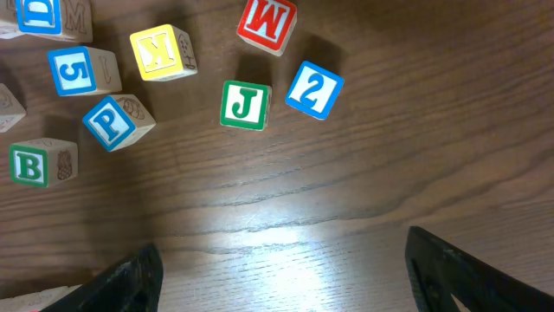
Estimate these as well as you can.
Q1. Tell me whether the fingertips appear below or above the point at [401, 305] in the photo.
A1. above

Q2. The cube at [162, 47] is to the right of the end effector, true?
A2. no

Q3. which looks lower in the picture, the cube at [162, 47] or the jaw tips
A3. the jaw tips

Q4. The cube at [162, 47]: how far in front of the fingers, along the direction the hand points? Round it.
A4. approximately 5 inches

